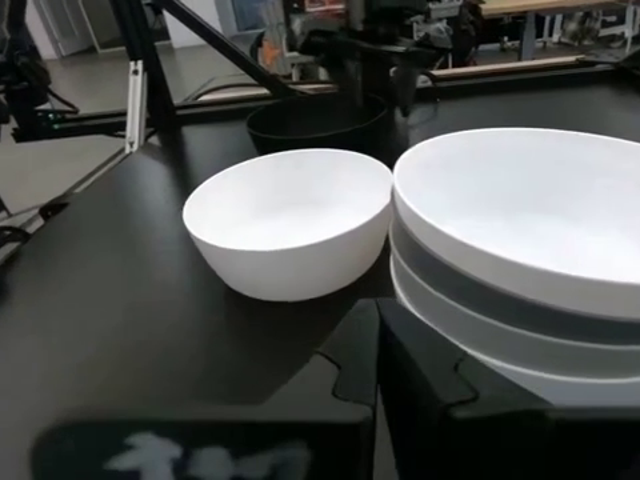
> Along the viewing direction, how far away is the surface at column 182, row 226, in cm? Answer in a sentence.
Measured from the camera, the surface at column 182, row 226 is 41.0 cm away.
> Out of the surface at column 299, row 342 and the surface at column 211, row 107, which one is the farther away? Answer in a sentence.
In terms of distance to the camera, between the surface at column 299, row 342 and the surface at column 211, row 107 the larger belongs to the surface at column 211, row 107.
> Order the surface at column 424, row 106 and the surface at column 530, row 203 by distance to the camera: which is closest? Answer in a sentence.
Comparing how far the surface at column 424, row 106 and the surface at column 530, row 203 are from the camera, the nearer is the surface at column 530, row 203.
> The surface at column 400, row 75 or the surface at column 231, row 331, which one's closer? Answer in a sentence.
Checking the surface at column 231, row 331 against the surface at column 400, row 75, the one with less depth is the surface at column 231, row 331.
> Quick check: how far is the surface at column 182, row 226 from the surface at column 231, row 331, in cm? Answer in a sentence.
From the surface at column 182, row 226 to the surface at column 231, row 331 it is 16.6 cm.
